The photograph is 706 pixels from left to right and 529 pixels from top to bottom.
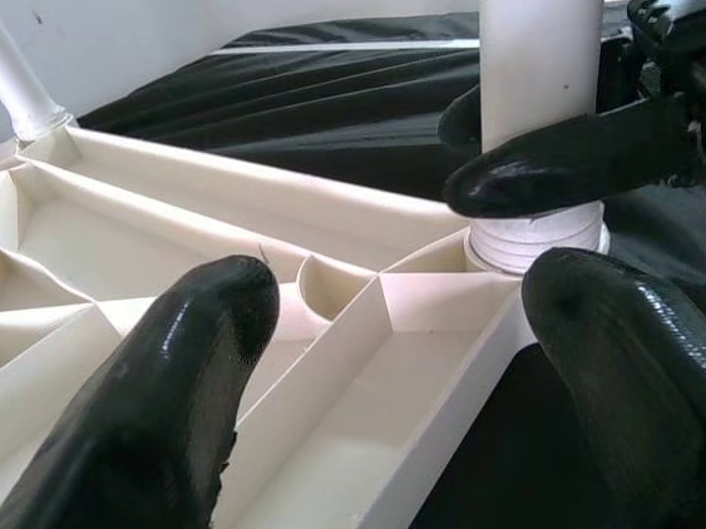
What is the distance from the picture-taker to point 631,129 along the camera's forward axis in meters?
0.155

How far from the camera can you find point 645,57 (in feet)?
0.553

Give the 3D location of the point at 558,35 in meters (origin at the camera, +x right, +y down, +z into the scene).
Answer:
(0.064, -0.071, 0.157)

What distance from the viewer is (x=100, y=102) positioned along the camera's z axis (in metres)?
0.668

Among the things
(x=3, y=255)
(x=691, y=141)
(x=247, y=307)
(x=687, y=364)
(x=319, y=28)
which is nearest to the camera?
(x=687, y=364)

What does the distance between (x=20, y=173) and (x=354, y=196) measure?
1.095 ft

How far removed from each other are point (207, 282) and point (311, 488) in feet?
0.381

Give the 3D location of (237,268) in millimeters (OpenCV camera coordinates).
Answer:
(-20, 1, 90)

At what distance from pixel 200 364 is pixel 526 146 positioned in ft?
0.445

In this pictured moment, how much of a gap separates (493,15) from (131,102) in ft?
1.923

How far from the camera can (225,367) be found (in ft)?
0.248

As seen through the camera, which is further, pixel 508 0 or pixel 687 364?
pixel 508 0

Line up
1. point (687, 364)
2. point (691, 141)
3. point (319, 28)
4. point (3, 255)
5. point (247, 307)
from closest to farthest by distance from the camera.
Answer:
point (687, 364)
point (247, 307)
point (691, 141)
point (3, 255)
point (319, 28)

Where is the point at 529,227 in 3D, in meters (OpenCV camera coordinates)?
(0.066, -0.014, 0.190)

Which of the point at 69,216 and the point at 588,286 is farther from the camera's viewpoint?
the point at 69,216

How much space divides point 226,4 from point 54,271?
61.6 centimetres

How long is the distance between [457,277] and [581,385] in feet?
0.398

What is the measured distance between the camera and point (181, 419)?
0.061m

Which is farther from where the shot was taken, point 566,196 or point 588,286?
point 566,196

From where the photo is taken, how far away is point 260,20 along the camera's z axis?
82.2cm

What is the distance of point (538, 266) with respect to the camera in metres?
0.098

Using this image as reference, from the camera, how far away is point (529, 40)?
0.160 m

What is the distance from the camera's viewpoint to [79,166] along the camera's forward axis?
471 mm
